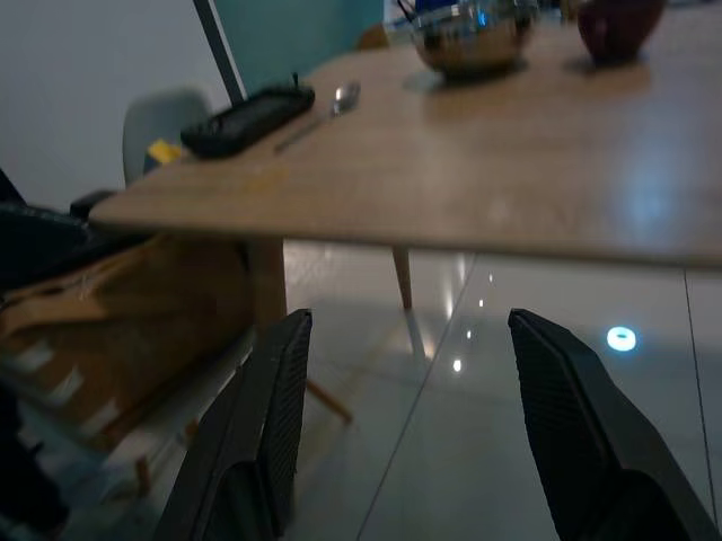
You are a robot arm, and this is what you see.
Tell me how far into the scene the surface at x=44, y=374 sits, measured from the camera.
a) 0.813 m
b) 0.312 m
c) 0.504 m
d) 0.193 m
c) 0.504 m
Determine whether the surface at x=299, y=316 is located at a distance greater than 0.34 m from the camera.
a) No
b) Yes
a) No
Does the surface at x=408, y=470 sit beyond the 2 m mark from the camera?
a) No
b) Yes
a) No
Between the surface at x=448, y=388 and the surface at x=121, y=346, what's closest to the camera?
a) the surface at x=121, y=346
b) the surface at x=448, y=388
a) the surface at x=121, y=346
In three-dimensional space, how far apart are the surface at x=131, y=362 and the surface at x=299, y=316?
a) 1.978 m
b) 0.510 m
c) 0.259 m
d) 1.004 m
b) 0.510 m
What is the direct line distance between the surface at x=121, y=346 and the surface at x=619, y=392?
a) 1.164 m
b) 0.593 m
c) 2.283 m
d) 4.479 m
b) 0.593 m
